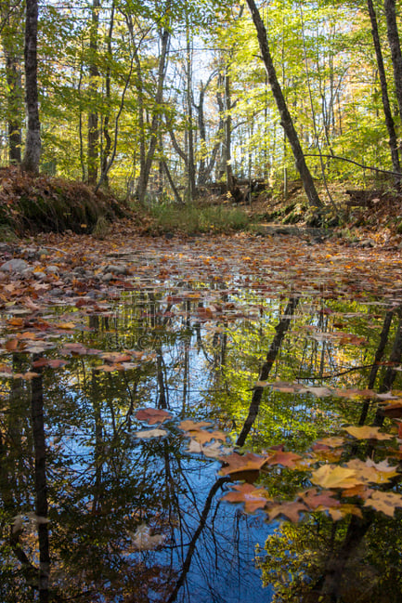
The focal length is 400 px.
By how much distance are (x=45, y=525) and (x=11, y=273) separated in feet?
11.9

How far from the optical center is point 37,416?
4.57 ft

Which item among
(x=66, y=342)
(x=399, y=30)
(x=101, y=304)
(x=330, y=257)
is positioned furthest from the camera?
(x=399, y=30)

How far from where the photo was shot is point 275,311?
10.4ft

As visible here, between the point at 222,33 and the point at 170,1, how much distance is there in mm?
4589

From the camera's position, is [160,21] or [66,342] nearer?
[66,342]

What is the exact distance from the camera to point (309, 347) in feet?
7.14

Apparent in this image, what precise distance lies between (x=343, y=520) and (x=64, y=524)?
62 centimetres

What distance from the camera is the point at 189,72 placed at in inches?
824

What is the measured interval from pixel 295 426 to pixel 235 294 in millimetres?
2663

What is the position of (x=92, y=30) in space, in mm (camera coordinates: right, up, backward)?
(-2709, 6785, -10437)

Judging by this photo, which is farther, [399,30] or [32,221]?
[399,30]

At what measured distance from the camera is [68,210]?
841 centimetres

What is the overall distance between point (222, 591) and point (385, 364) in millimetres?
1449

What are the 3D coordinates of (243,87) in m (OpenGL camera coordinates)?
(2.28, 11.24, -21.49)

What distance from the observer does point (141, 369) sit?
1.86 m

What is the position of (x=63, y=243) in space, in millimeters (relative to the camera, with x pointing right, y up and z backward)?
(-2375, 988, -7062)

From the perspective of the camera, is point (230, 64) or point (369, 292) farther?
point (230, 64)

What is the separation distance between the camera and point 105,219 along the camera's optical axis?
9.60 meters

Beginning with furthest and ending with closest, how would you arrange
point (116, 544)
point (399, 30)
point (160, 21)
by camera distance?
point (399, 30) > point (160, 21) > point (116, 544)

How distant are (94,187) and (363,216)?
6.85 metres

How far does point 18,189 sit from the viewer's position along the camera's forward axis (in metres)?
7.41

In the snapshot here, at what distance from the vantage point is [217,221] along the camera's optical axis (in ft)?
40.1
